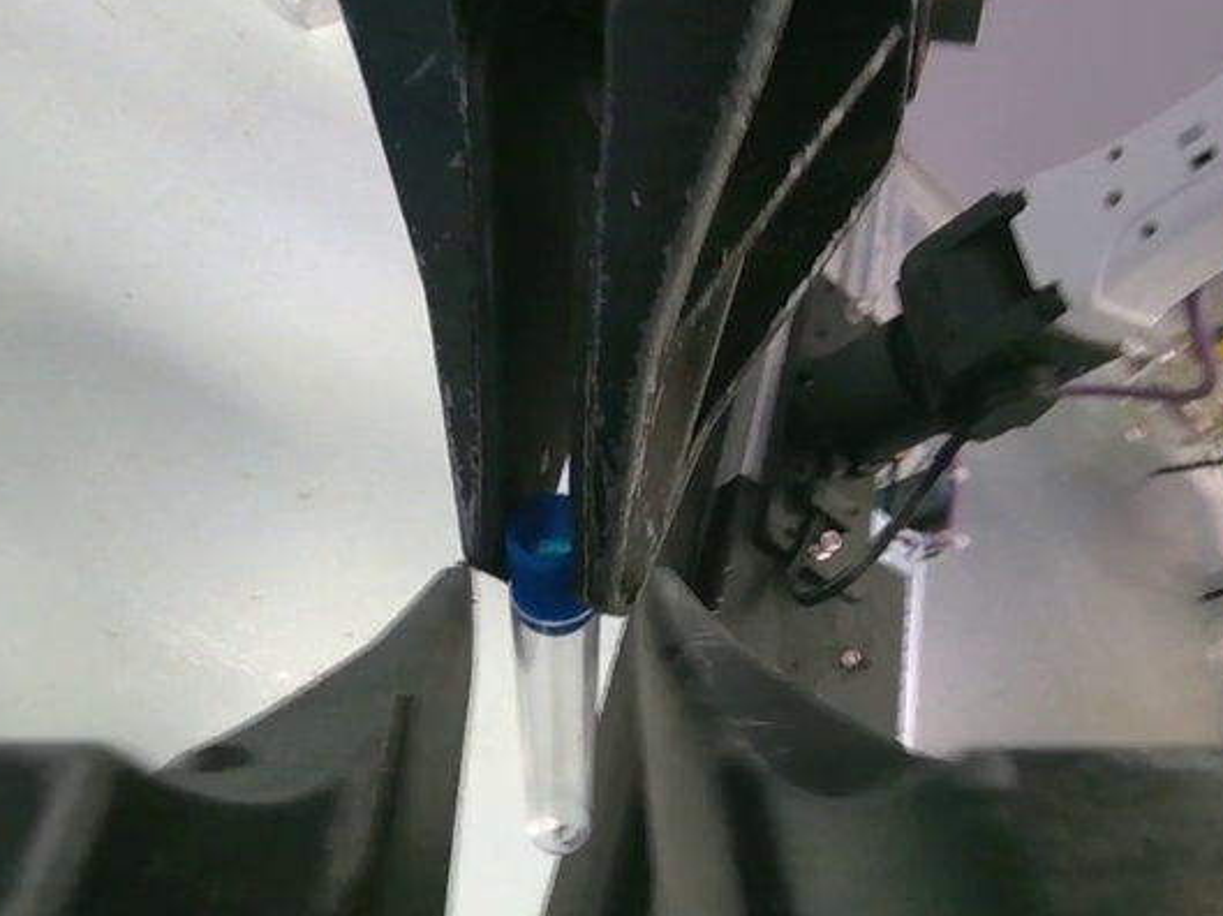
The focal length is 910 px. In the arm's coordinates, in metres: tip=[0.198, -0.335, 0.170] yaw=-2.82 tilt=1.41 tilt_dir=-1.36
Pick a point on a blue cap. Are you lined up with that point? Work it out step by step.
Blue cap: pixel (542, 530)
Spot straight below the gripper: (551, 586)
Offset right in the picture: about -0.017 m
Offset up in the picture: about -0.004 m
Picture right, in the arm's axes = (cos(yaw), sin(yaw)) = (cos(-2.82), sin(-2.82)) = (-0.949, -0.316)
Picture up, in the arm's axes = (-sin(yaw), cos(yaw)) = (0.316, -0.949)
Move = offset right * picture right + offset up * picture up = -0.017 * (-0.949, -0.316) + (-0.004) * (0.316, -0.949) = (0.015, 0.009) m
Goal = tip + move = (0.198, -0.335) + (0.015, 0.009) = (0.213, -0.326) m
Length of the move = sqrt(0.015^2 + 0.009^2) = 0.017 m
Lined up (within 0.02 m)? 0.017 < 0.02, so yes
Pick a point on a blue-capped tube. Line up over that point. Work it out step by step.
Blue-capped tube: pixel (558, 632)
Spot straight below the gripper: (551, 586)
Offset right in the picture: about -0.009 m
Offset up in the picture: about -0.013 m
Picture right, in the arm's axes = (cos(yaw), sin(yaw)) = (cos(-2.82), sin(-2.82)) = (-0.949, -0.316)
Picture up, in the arm's axes = (-sin(yaw), cos(yaw)) = (0.316, -0.949)
Move = offset right * picture right + offset up * picture up = -0.009 * (-0.949, -0.316) + (-0.013) * (0.316, -0.949) = (0.004, 0.015) m
Goal = tip + move = (0.198, -0.335) + (0.004, 0.015) = (0.202, -0.320) m
Length of the move = sqrt(0.004^2 + 0.015^2) = 0.016 m
Lined up before the move (within 0.02 m)? 0.016 < 0.02, so yes
